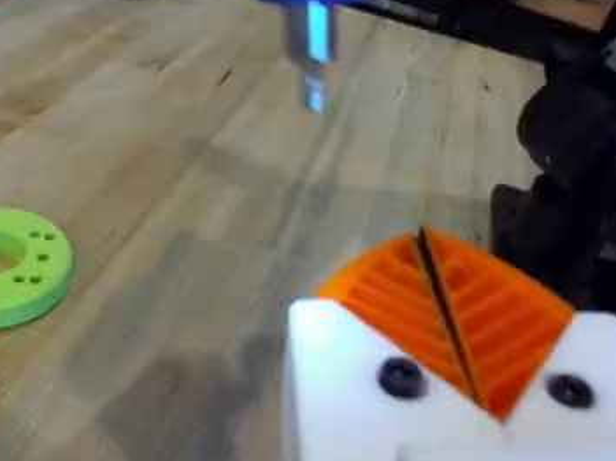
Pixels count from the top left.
Q1. what is distance of the spot at pixel (79,312) to the camera
In inches, please.
A1. Its depth is about 14.1 inches.

Q2. Please tell me whether the spot at pixel (295,95) or the spot at pixel (241,202) is farther from the camera.
A2. I'd go with the spot at pixel (295,95).

Q3. camera to the spot at pixel (44,16) distance pls
In inches, please.
A3. Somewhere near 26.1 inches.

